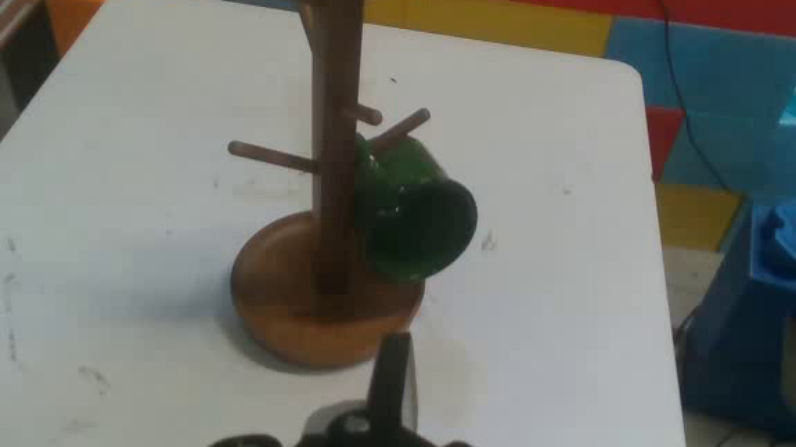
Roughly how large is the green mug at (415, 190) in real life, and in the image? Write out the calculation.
Physical size ≈ 10.3 cm
Edge pixels: (413, 280), (417, 140)
Size in pixels = √((417 - 413)² + (280 - 140)²) = 140 px
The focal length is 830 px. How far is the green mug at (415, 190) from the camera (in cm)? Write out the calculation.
Depth = focal length × physical size / size in pixels = 830 × 10.3 / 140 = 61.1 cm
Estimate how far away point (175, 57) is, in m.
0.851
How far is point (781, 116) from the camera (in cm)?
131.2
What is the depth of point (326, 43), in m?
0.477
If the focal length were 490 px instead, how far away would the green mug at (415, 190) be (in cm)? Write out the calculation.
Depth = focal length × physical size / size in pixels = 490 × 10.3 / 140 = 36.0 cm
